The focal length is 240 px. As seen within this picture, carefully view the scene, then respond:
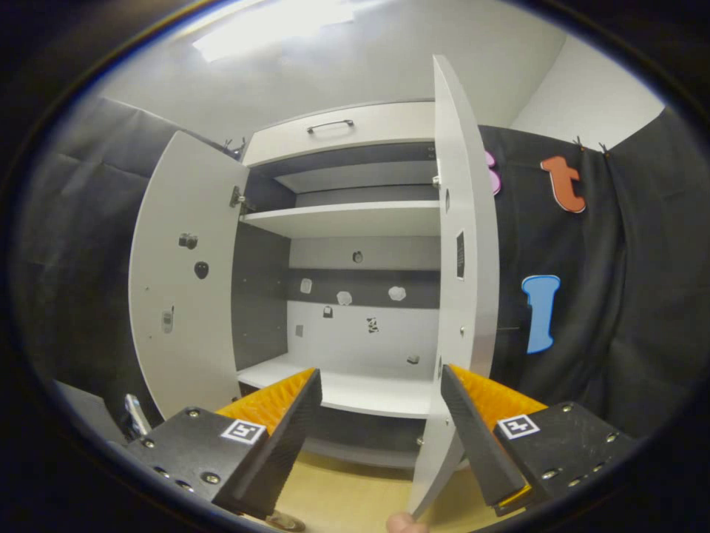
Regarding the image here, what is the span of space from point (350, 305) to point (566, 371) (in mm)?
825

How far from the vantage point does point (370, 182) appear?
2.176 feet

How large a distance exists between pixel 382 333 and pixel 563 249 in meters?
0.680

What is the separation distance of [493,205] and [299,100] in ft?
6.900

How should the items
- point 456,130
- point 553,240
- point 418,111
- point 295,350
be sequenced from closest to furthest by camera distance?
point 456,130
point 418,111
point 553,240
point 295,350

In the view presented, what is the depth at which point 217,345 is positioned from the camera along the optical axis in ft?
1.514

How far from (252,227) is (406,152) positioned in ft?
1.472

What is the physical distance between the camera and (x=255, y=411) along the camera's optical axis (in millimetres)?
85

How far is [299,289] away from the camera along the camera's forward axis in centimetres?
81.3

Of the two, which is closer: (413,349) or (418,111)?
(418,111)

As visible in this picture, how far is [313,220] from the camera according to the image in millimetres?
552

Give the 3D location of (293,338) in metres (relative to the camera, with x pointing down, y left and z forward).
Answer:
(0.294, 0.226, 0.804)

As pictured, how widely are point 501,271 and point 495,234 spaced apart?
23.82 inches

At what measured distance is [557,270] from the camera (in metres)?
0.549

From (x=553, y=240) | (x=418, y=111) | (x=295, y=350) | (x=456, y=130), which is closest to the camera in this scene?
(x=456, y=130)

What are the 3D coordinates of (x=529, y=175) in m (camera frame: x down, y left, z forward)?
(-0.370, -0.594, 0.596)

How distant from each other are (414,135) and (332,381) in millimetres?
741

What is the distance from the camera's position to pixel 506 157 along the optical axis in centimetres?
63.2

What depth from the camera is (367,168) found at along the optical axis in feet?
1.853

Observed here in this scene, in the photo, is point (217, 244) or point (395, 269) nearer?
point (217, 244)

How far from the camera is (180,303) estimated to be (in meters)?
0.369

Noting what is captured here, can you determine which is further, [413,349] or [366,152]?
[413,349]

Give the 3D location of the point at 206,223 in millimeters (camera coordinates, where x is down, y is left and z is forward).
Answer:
(-105, 323, 433)
